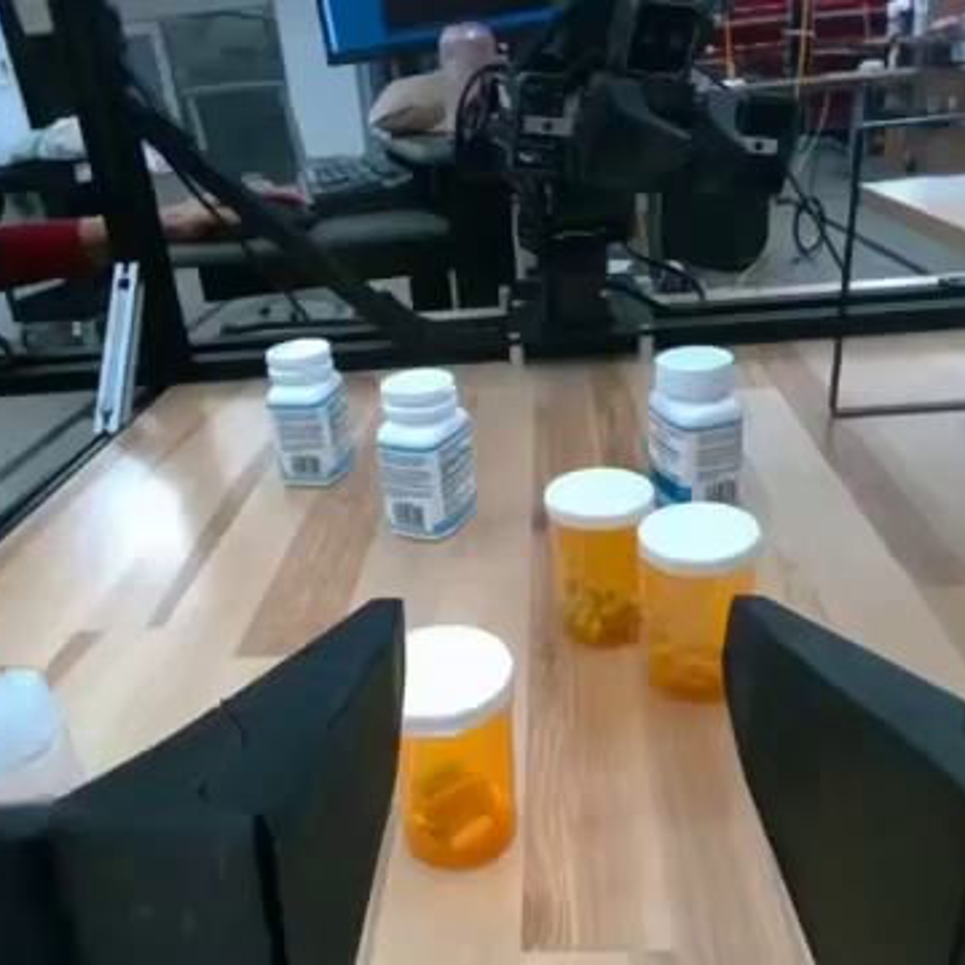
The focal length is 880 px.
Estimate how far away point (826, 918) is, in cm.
8.1
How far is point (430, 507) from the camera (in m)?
0.466
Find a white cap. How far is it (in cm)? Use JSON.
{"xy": [457, 655], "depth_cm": 27.2}
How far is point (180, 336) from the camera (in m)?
0.766
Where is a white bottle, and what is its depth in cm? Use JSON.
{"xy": [427, 424], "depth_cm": 45.3}
